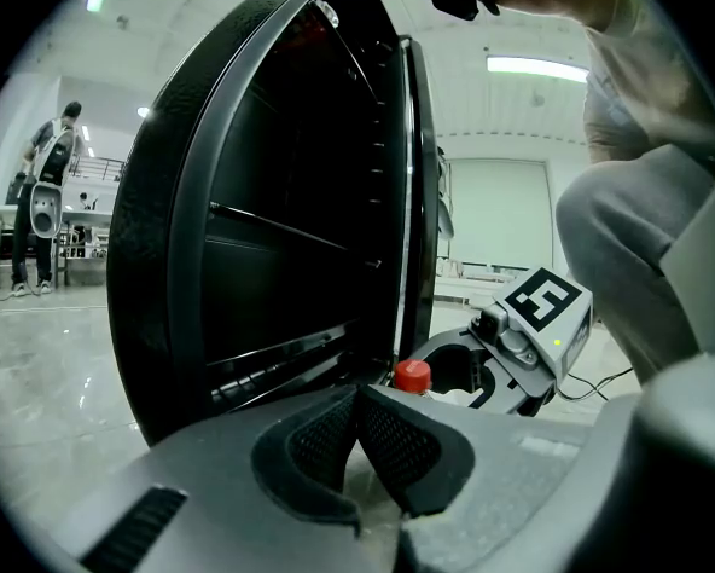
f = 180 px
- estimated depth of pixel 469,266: 292.7 centimetres
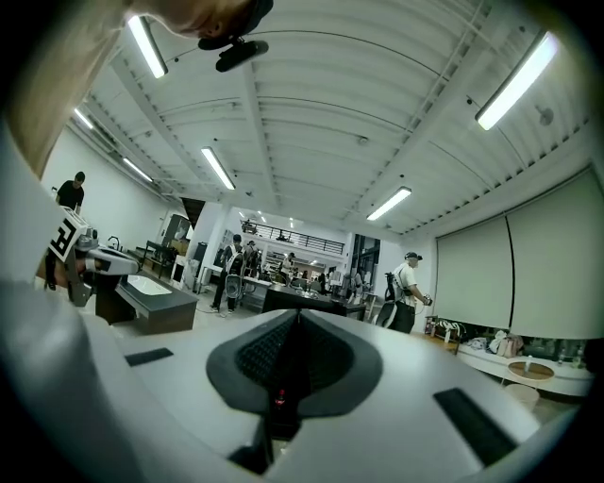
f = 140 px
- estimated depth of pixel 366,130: 131.3 centimetres
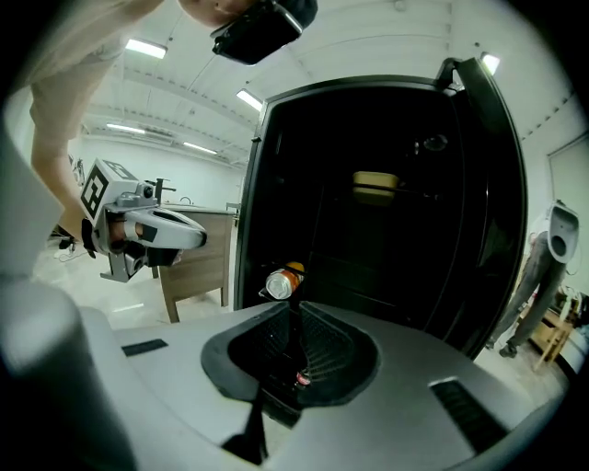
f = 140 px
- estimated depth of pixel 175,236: 12.4 centimetres
